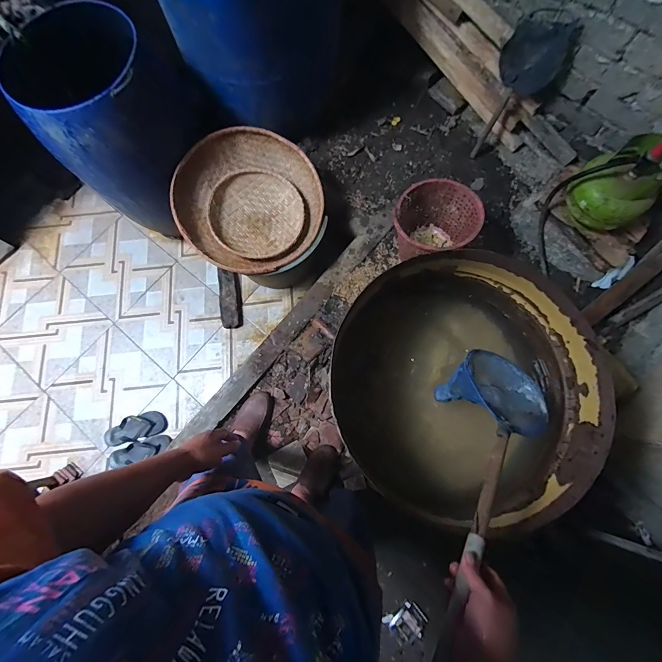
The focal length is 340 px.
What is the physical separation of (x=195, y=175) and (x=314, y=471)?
1.18m

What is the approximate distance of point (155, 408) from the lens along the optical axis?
4.812 ft

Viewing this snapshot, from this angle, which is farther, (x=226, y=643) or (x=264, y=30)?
(x=264, y=30)

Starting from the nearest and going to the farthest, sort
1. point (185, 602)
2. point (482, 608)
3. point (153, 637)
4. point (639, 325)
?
1. point (153, 637)
2. point (185, 602)
3. point (482, 608)
4. point (639, 325)

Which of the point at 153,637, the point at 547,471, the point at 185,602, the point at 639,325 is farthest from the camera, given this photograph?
the point at 639,325

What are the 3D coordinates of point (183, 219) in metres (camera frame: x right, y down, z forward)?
(-0.551, -0.415, 1.274)

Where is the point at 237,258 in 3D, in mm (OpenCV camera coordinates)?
(-355, -277, 1299)

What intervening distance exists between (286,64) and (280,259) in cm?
67.6

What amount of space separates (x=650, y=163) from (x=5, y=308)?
263.9 cm

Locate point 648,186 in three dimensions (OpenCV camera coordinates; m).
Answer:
(1.007, -0.459, 1.083)

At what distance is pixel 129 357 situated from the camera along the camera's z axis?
1.54 m

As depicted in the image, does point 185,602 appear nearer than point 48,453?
Yes

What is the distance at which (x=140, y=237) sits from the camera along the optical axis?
1.70 m

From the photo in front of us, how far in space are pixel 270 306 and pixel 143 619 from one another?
1.41 m

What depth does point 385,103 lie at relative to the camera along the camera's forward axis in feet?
5.14

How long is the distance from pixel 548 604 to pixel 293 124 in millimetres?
2078

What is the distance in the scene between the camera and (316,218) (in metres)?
1.33

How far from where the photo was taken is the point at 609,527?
121.0 cm

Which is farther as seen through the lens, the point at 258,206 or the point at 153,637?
the point at 258,206

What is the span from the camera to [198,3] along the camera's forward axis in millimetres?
955

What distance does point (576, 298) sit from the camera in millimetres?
1338

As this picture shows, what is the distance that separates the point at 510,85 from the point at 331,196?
32.01 inches

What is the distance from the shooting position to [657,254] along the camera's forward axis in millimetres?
1347
